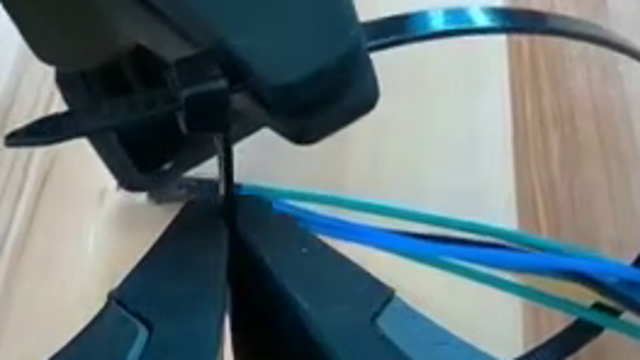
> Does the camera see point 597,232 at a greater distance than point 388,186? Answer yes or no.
no
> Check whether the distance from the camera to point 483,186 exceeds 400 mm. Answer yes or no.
no
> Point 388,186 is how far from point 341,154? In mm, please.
approximately 20 mm
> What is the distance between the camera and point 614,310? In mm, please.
approximately 173 mm
